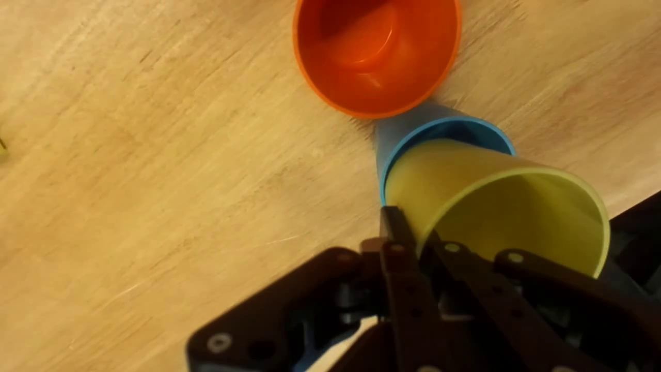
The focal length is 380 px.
Estimate depth: the point at (330, 120). Answer in mm. Return JSON. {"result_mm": 275}
Estimate depth: the point at (72, 190). Answer in mm. Return JSON. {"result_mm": 287}
Estimate depth: the point at (511, 223). Answer in mm. Return JSON. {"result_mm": 197}
Estimate depth: the point at (412, 124). Answer in mm. Return JSON. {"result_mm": 207}
Estimate depth: the point at (373, 264). Answer in mm. Return JSON. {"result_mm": 127}
Estimate depth: the point at (300, 248). Answer in mm. Return JSON. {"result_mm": 327}
